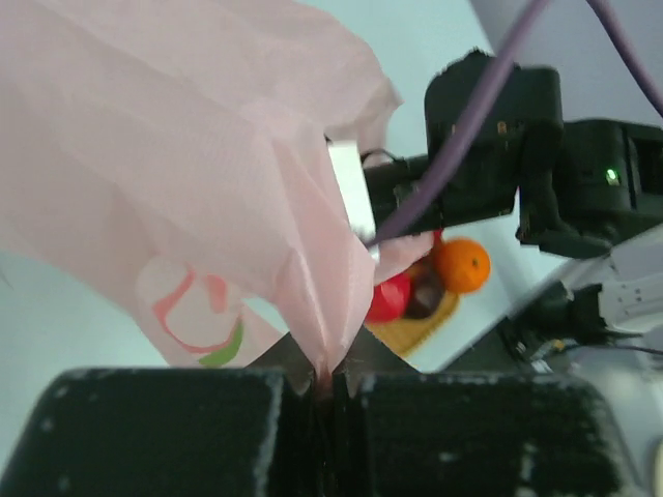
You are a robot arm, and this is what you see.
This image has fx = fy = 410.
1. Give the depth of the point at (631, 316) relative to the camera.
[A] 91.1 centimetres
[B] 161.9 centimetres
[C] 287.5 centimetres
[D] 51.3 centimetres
[D] 51.3 centimetres
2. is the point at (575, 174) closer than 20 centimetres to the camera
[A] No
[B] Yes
[A] No
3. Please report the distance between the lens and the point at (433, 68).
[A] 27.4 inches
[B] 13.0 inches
[A] 27.4 inches
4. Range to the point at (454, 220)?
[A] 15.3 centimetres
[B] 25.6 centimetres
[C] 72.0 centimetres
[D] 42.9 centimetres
[B] 25.6 centimetres
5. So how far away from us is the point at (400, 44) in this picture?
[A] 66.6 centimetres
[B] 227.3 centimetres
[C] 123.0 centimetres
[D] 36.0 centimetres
[A] 66.6 centimetres
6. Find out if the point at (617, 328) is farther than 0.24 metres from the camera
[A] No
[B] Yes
[B] Yes
